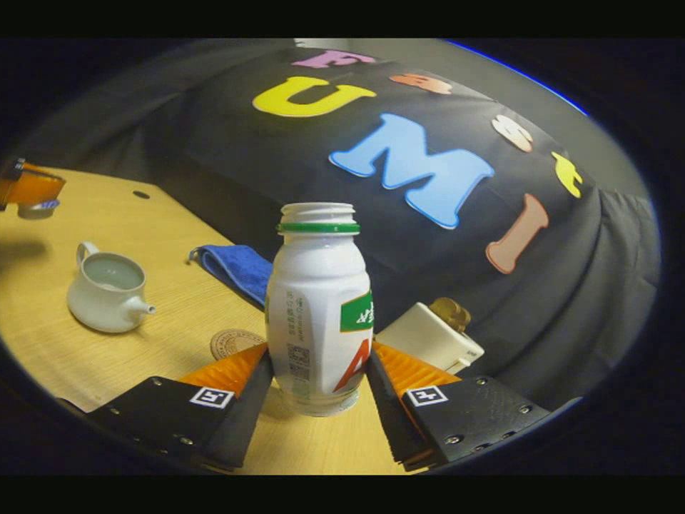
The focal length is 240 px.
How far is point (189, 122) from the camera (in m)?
0.497
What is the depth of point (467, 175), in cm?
43.6
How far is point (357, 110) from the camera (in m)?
0.445
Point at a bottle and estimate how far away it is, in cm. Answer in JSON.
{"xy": [317, 291], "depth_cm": 9.7}
